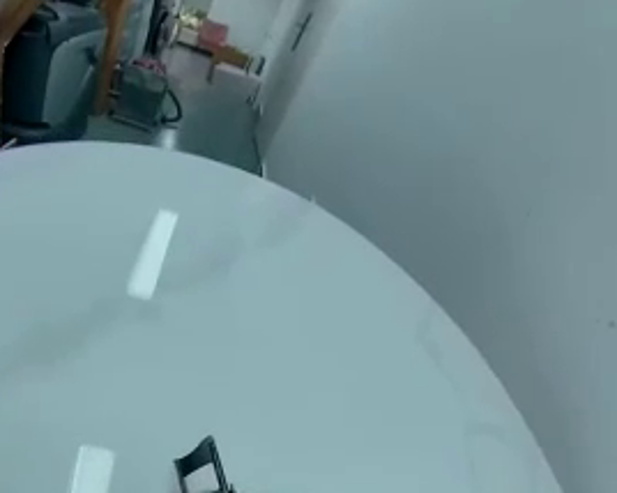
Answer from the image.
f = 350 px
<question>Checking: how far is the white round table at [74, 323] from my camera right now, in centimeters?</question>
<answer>16.1 cm</answer>
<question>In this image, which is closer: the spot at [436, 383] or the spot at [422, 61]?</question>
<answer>the spot at [436, 383]</answer>
